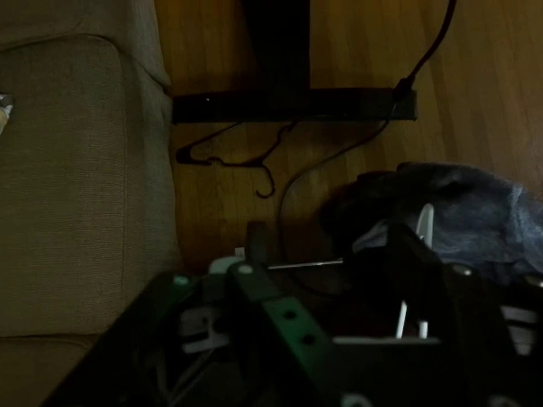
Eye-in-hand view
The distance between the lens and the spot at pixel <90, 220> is seventy centimetres.
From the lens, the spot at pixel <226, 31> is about one hundred twenty-six centimetres away.
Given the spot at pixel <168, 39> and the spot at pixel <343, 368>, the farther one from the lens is the spot at pixel <168, 39>.
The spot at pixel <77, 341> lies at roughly sixty-nine centimetres from the camera.
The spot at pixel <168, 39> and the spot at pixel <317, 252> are seventy-nine centimetres apart.
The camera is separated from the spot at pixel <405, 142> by one hundred seventeen centimetres.
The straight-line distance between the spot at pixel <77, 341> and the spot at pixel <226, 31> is ninety-seven centimetres.
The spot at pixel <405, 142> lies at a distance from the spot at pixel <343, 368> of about one hundred seventeen centimetres.
